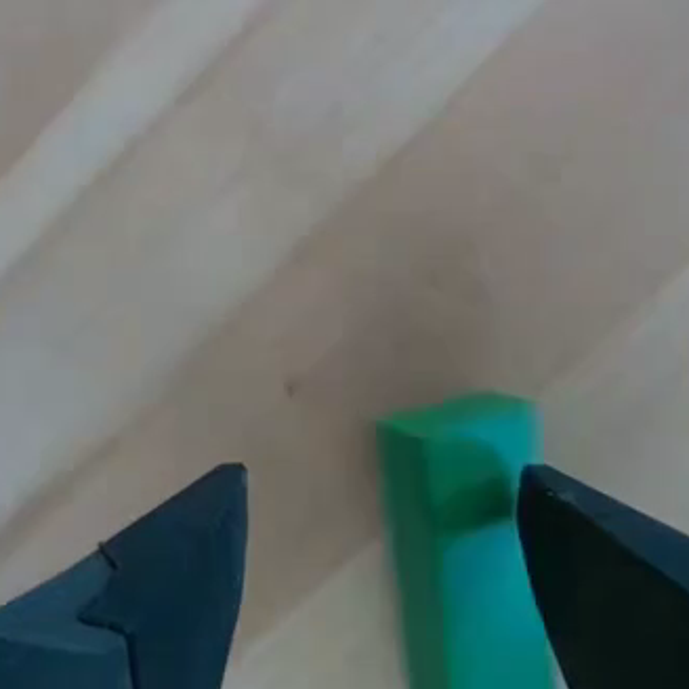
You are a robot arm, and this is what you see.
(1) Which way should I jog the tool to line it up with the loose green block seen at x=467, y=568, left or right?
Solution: I'd say right.
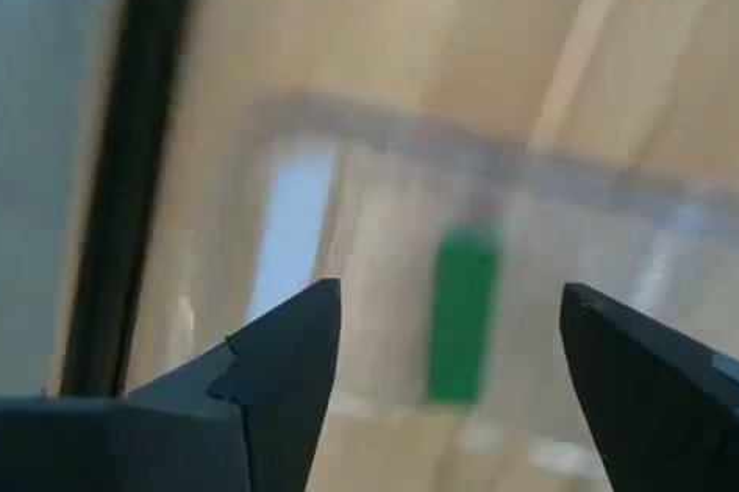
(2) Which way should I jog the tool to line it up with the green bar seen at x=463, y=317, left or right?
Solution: I'd say right.
